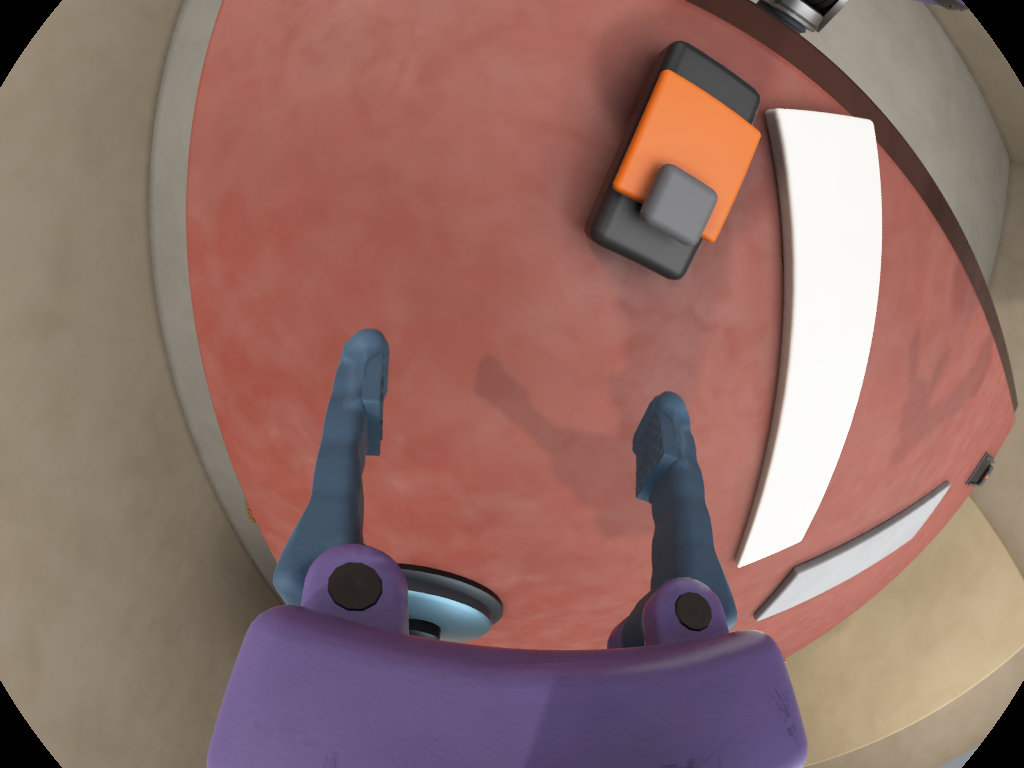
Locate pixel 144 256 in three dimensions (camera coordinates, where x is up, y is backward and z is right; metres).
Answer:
(0.548, -0.870, -1.579)

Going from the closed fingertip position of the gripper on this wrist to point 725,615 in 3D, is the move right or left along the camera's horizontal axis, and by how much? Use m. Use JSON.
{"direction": "right", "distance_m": 0.044}

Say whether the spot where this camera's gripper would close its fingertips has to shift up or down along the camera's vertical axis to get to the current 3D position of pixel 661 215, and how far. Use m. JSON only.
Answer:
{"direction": "up", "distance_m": 0.077}

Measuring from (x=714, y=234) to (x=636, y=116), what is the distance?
0.07 m

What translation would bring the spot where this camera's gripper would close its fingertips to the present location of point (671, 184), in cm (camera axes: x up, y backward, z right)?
(9.0, 0.8, 6.6)

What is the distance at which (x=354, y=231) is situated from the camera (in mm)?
186

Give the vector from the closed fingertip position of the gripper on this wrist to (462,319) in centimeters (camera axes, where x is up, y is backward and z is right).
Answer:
(4.2, -8.0, -3.4)

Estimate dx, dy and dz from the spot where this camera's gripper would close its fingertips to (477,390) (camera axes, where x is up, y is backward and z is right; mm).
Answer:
(-2, -107, -27)

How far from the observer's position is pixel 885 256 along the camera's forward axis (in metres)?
0.17

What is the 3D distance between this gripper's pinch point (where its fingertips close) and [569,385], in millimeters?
110

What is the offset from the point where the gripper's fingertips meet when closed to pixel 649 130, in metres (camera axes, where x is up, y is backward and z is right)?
(0.118, 0.011, 0.059)

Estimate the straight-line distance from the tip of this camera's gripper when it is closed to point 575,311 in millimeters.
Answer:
97

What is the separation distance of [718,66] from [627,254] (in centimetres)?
12.1

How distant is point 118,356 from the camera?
2.740 ft

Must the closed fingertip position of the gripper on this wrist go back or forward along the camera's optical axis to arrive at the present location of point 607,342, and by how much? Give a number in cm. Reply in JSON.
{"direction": "forward", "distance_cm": 8.7}

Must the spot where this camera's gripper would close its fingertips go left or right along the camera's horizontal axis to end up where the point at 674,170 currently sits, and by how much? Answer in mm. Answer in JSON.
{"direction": "right", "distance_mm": 67}

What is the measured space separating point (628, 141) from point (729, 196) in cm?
5.7

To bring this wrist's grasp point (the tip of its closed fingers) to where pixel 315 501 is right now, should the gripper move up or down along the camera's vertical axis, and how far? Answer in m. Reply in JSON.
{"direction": "down", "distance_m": 0.021}

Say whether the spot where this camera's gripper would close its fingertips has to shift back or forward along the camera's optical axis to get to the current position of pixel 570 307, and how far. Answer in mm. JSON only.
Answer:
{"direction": "forward", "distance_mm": 75}

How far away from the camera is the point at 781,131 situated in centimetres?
13.0
